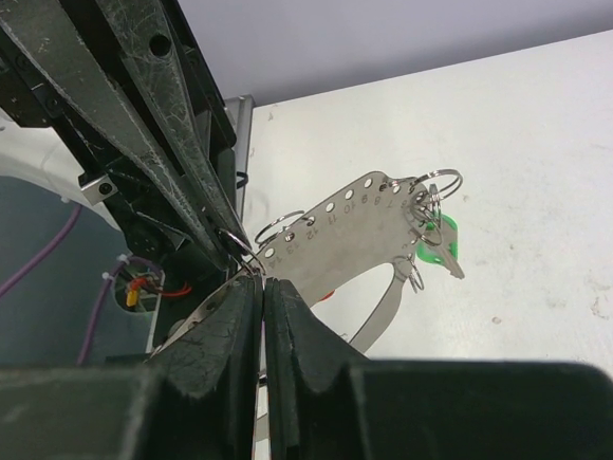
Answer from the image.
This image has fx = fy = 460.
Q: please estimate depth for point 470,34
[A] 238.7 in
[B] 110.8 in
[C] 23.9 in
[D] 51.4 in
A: C
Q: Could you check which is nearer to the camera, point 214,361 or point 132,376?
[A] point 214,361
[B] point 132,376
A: B
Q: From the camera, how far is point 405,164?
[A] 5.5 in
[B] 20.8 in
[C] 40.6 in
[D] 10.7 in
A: B
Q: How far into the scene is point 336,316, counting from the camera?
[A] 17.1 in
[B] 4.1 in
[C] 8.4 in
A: A
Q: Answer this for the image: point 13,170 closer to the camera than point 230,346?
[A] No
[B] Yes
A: A
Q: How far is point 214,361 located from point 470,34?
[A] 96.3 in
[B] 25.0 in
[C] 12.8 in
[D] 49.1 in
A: B
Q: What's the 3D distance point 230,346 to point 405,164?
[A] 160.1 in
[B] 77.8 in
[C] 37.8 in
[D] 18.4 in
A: D
